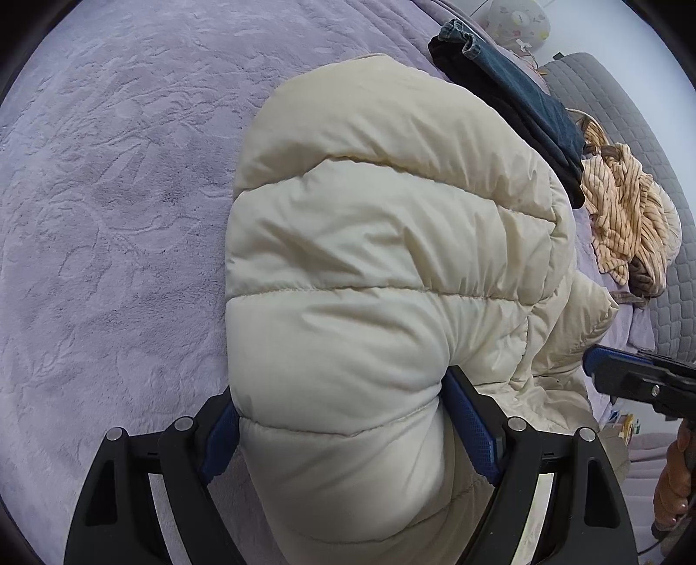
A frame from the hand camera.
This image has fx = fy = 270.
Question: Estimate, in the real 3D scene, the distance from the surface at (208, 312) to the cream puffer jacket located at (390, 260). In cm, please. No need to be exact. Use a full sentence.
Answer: The actual distance between the surface at (208, 312) and the cream puffer jacket located at (390, 260) is close to 11 cm.

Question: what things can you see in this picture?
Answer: there's a cream puffy garment, a lavender textured cover, folded dark clothes, striped orange-ish fabric, a grey quilted panel, black and blue grippers, and part of a hand.

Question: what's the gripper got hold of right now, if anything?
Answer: it's pinching a puffy cream quilted garment between its two jaws.

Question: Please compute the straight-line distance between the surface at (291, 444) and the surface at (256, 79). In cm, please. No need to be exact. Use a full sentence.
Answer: The 3D distance between the surface at (291, 444) and the surface at (256, 79) comes to 28 cm.

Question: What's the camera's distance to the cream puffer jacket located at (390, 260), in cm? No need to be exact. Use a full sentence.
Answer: The camera is separated from the cream puffer jacket located at (390, 260) by 8 cm.

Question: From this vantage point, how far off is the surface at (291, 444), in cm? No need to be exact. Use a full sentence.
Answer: In camera coordinates, the surface at (291, 444) has a depth of 8 cm.

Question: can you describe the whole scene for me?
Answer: a black gripper with blue pads is closing on a puffy cream quilted garment lying on a soft lavender cover. off to the right there's a folded stack of dark clothes, some striped orange-ish fabric and a grey quilted panel. part of another gripper and some fingers show at the right edge.

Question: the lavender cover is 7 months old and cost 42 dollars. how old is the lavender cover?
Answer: the lavender cover is 7 months old.

